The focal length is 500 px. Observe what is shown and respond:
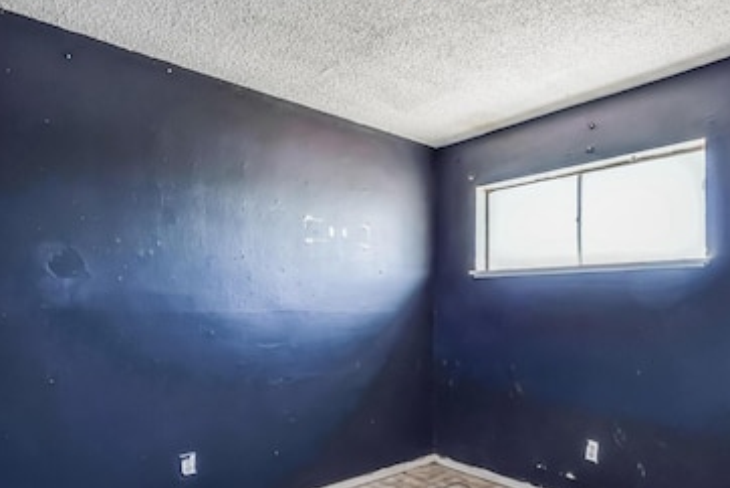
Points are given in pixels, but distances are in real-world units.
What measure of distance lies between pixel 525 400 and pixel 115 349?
87.5 inches

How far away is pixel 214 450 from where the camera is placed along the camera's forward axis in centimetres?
267

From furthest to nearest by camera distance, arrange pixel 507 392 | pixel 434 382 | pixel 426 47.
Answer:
pixel 434 382, pixel 507 392, pixel 426 47

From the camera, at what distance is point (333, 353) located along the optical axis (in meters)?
3.15

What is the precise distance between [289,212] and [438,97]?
109cm

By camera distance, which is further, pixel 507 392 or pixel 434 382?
pixel 434 382

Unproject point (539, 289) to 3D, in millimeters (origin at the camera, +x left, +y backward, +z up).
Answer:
(-1097, -2917, -284)

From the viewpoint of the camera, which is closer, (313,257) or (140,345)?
(140,345)

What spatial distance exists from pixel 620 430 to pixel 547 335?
687 mm

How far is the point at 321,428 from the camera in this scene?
9.94 feet

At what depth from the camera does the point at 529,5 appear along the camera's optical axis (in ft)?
6.56

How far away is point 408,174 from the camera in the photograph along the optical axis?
12.0 feet

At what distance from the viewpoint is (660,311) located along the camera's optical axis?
227cm

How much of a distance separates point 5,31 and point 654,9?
2.62 metres

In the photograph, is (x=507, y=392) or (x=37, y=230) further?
(x=507, y=392)

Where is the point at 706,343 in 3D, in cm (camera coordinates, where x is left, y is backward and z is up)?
(-164, -207, -47)

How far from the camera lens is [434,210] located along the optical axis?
3.78 meters

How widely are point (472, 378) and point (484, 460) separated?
1.86 feet

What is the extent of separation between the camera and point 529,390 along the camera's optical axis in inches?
114

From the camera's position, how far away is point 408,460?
3.38 metres

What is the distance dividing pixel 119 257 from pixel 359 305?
1.35 metres

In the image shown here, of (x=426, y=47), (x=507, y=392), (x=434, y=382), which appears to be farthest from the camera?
(x=434, y=382)

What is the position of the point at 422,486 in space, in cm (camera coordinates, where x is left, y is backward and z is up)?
(-38, -298, -155)
